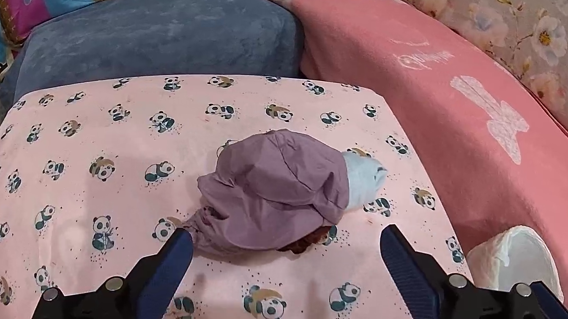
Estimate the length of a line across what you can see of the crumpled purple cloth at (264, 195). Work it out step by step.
Actual size ≈ 8.6 cm
Edges: (242, 140), (284, 245)
Size in the image = √((284 - 242)² + (245 - 140)²) = 113 px
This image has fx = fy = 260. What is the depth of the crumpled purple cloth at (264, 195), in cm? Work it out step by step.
Depth = focal length × actual size / size in the image = 260 × 8.6 / 113 = 19.8 cm
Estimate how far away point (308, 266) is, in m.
0.218
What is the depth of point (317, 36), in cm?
57.9
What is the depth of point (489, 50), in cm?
72.4
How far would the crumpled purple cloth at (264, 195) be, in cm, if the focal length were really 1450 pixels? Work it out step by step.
Depth = focal length × actual size / size in the image = 1450 × 8.6 / 113 = 110.4 cm
